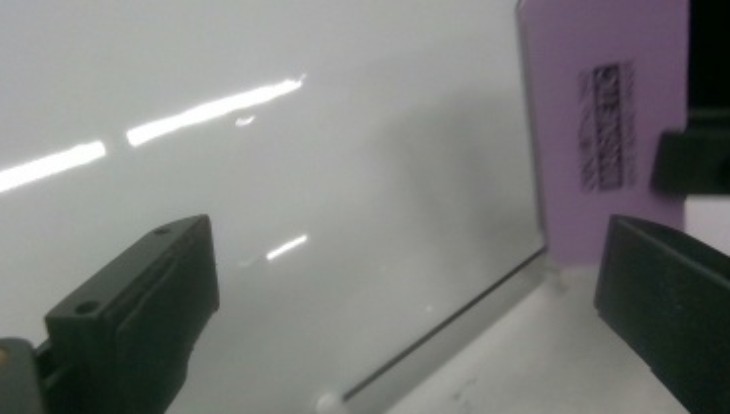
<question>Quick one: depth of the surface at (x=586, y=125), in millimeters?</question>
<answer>About 157mm.</answer>
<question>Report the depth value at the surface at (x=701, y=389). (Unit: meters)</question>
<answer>About 0.070m.</answer>
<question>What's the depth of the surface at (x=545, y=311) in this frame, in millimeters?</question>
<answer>About 258mm.</answer>
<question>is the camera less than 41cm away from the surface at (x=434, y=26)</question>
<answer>Yes.</answer>
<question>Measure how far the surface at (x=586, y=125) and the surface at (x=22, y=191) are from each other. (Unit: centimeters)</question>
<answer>About 19.6cm.</answer>
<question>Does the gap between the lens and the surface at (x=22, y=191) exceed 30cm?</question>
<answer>No.</answer>
